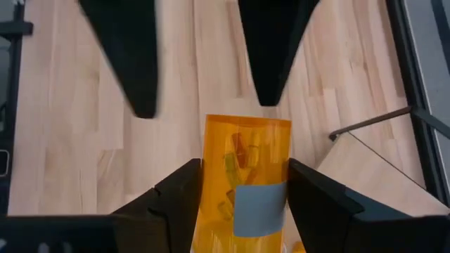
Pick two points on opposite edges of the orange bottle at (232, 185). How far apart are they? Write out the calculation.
Actual size ≈ 3.5 cm
Endpoints: (202, 183), (286, 189)
Size in the image = √((286 - 202)² + (189 - 183)²) = 84 px
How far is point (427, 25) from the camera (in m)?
0.444
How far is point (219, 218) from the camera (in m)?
0.090
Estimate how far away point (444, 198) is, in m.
0.375
